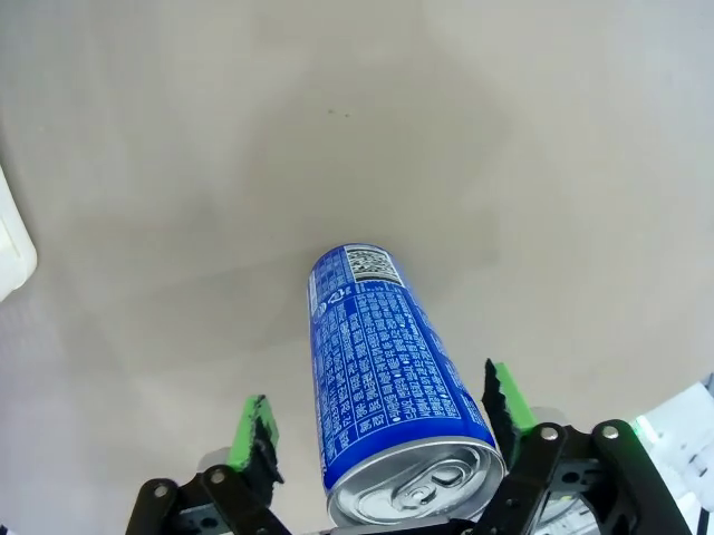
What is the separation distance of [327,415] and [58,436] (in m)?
0.294

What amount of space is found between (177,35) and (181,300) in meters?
0.139

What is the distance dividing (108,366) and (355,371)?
19.4 cm

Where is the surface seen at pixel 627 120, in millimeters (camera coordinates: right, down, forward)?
(160, -91, 191)

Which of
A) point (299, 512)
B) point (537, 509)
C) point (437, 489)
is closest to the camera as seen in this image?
point (537, 509)

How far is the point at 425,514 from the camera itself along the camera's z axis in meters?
0.111

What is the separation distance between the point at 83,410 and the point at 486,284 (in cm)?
29.9

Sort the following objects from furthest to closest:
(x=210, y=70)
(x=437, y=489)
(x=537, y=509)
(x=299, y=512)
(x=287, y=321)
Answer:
1. (x=299, y=512)
2. (x=287, y=321)
3. (x=210, y=70)
4. (x=437, y=489)
5. (x=537, y=509)

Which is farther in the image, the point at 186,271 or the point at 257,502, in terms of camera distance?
the point at 186,271

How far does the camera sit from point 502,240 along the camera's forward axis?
0.218 metres

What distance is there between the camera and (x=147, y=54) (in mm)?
149

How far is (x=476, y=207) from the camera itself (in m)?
0.207

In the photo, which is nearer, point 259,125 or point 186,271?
point 259,125

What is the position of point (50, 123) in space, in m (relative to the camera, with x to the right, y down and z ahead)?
(-0.157, -0.077, 0.153)

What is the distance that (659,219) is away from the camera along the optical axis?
0.744 feet

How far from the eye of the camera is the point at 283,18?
5.98 inches

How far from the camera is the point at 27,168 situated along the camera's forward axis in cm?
16.1

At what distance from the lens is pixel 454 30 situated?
162 millimetres

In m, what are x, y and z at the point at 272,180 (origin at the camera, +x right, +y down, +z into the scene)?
(-0.041, -0.045, 0.187)

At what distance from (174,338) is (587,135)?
10.51 inches

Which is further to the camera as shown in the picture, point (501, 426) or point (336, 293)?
point (336, 293)

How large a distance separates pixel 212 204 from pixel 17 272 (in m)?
0.124

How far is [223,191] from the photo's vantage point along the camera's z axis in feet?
0.610
